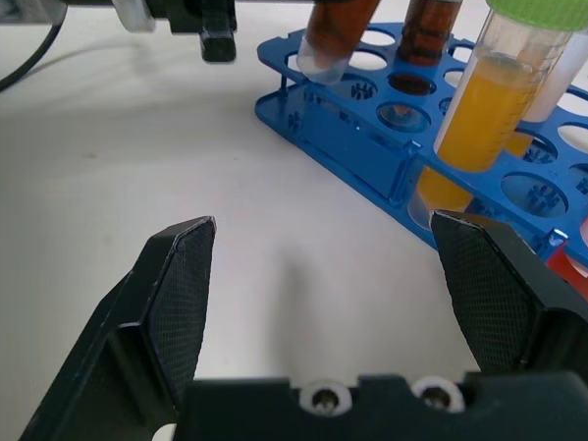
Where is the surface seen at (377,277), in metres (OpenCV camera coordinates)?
(0.038, 0.026, 0.176)

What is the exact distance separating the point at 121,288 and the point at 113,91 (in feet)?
0.73

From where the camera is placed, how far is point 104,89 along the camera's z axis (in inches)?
9.79

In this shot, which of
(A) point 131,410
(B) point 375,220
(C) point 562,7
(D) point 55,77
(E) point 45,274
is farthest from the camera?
(D) point 55,77

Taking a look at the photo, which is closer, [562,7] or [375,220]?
[562,7]

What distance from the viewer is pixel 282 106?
243 mm

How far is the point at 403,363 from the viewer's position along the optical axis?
0.15 m

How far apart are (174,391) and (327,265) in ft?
0.38

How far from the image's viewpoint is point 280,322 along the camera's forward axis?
0.15 metres

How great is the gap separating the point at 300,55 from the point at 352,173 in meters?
0.07

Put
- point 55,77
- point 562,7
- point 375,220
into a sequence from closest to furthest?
point 562,7 < point 375,220 < point 55,77

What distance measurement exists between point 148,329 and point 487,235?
66mm

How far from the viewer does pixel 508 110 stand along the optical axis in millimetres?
148

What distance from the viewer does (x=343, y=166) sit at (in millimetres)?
219

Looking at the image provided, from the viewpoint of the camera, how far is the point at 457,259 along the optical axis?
0.294ft

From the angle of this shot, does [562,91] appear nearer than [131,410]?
No

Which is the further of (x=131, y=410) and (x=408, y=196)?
(x=408, y=196)

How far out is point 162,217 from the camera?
18.5 centimetres

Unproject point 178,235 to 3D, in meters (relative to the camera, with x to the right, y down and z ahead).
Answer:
(-0.024, 0.003, 0.081)

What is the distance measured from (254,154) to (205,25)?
81 millimetres

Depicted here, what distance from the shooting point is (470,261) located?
83 mm

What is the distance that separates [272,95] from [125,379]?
0.722 ft

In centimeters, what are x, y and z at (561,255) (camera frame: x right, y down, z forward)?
(10.8, 1.4, 15.5)
